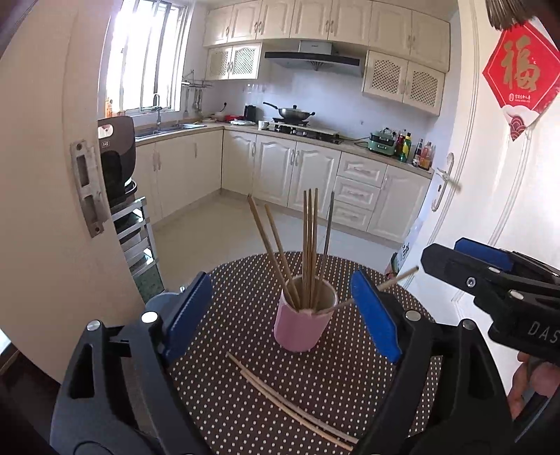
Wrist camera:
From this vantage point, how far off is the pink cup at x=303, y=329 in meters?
0.26 meters
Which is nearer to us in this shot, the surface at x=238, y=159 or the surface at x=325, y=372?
The surface at x=325, y=372
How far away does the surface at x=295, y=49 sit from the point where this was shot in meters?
1.71 meters
